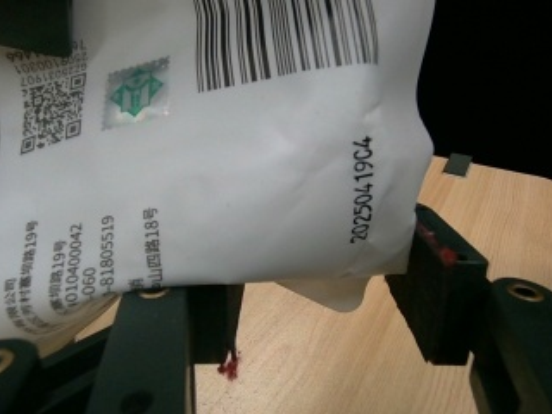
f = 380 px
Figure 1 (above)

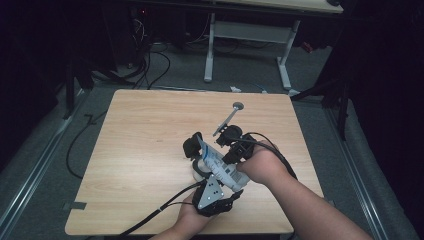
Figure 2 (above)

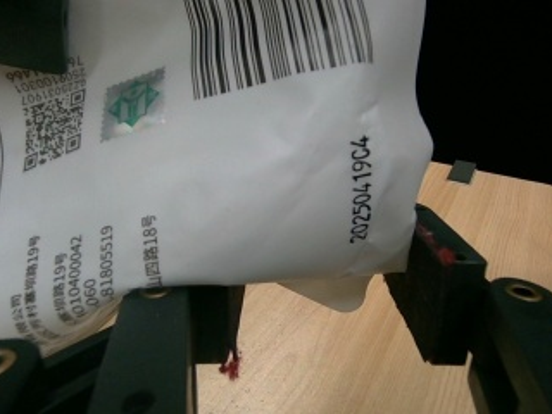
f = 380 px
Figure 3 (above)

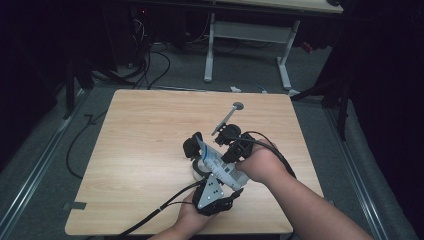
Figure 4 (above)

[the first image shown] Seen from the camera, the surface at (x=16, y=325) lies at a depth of 67 millimetres.
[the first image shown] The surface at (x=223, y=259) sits 60 millimetres from the camera.
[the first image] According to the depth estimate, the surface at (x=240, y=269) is 61 millimetres from the camera.
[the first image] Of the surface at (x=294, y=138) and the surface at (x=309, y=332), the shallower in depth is the surface at (x=294, y=138).
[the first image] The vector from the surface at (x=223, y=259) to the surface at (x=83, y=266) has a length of 25 millimetres.
